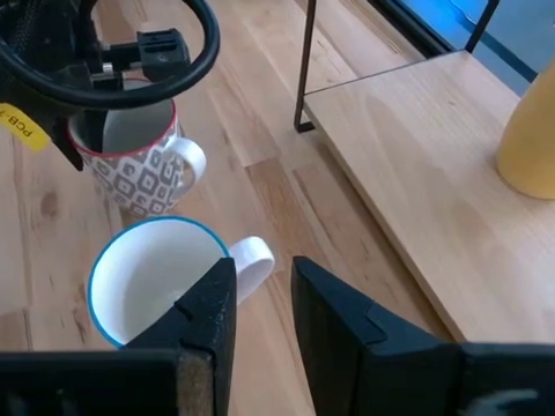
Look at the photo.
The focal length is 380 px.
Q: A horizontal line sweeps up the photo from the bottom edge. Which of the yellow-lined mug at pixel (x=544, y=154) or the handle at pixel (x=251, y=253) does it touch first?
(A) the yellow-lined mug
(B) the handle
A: B
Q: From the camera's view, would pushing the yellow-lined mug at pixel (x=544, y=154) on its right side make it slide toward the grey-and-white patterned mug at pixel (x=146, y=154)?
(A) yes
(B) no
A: A
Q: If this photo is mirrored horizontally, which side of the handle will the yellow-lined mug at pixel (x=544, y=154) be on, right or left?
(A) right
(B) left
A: B
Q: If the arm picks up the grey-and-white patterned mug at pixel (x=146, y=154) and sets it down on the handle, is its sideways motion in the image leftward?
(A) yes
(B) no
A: B
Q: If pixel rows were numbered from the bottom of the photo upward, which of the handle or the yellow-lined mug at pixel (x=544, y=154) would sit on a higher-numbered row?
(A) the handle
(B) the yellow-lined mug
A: B
